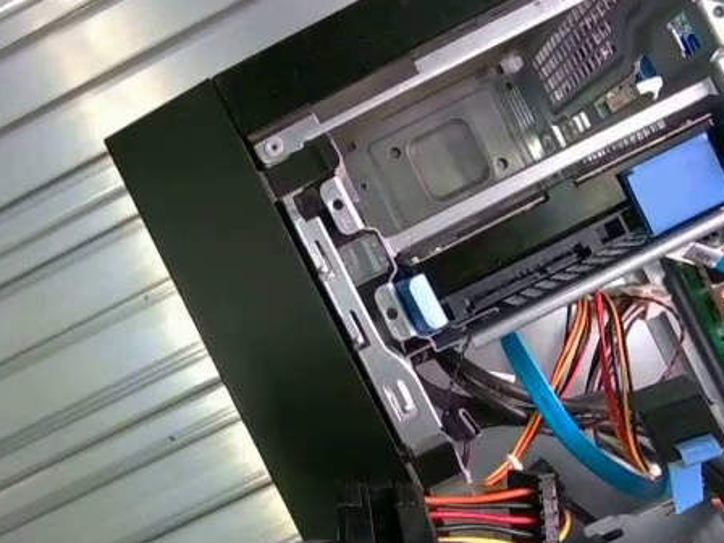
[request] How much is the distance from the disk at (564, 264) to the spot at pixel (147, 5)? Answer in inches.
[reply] 11 inches
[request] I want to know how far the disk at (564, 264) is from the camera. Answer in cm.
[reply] 20 centimetres
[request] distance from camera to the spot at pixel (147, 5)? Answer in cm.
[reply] 35 centimetres
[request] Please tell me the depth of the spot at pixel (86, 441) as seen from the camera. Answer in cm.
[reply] 36 centimetres
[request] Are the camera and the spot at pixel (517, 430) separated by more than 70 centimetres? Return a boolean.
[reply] false
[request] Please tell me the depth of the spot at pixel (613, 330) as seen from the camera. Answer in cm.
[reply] 28 centimetres
